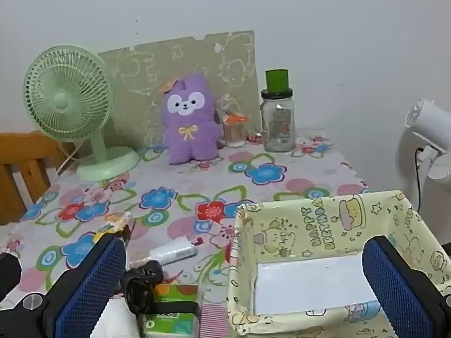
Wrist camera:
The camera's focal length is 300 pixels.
Input: need width of the purple plush toy
[metres] Reply in plain English.
Output: Edge to edge, the purple plush toy spans 0.122 metres.
Input: what is distance of the green desk fan to the camera
[metres] Reply in plain English.
Output: The green desk fan is at a depth of 0.519 metres.
Input: How far away from the viewer does the purple plush toy sit, in metres? Reply in plain English.
Output: The purple plush toy has a depth from the camera of 0.670 metres.
